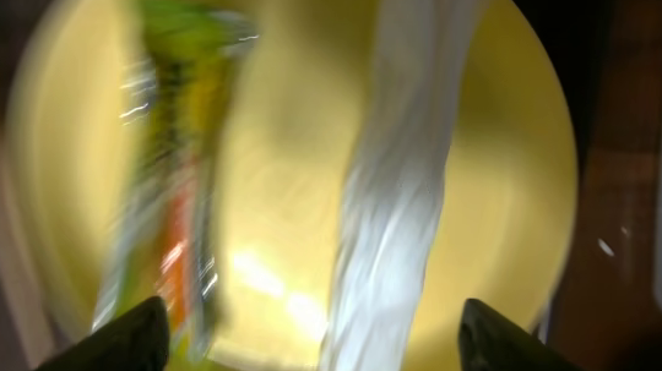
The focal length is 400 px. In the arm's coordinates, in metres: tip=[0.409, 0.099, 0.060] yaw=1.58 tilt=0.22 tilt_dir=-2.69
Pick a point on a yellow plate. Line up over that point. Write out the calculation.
Yellow plate: pixel (502, 240)
Where the gripper would land: (325, 240)
Gap right in the image ≈ 0.065 m
Gap up in the image ≈ 0.003 m
Image right, in the arm's axes = (cos(yaw), sin(yaw)) = (cos(1.58), sin(1.58)) = (-0.009, 1.000)
Image up, in the arm's axes = (-sin(yaw), cos(yaw)) = (-1.000, -0.009)
Move = gap right × image right + gap up × image up = 0.065 × (-0.009, 1.000) + 0.003 × (-1.000, -0.009) = (-0.004, 0.065) m
Goal = tip + move = (0.409, 0.099) + (-0.004, 0.065) = (0.405, 0.164) m
Distance to move = √((-0.004)² + 0.065²) = 0.065 m
Lined up before moving (within 0.02 m)? 0.065 ≥ 0.02, so no
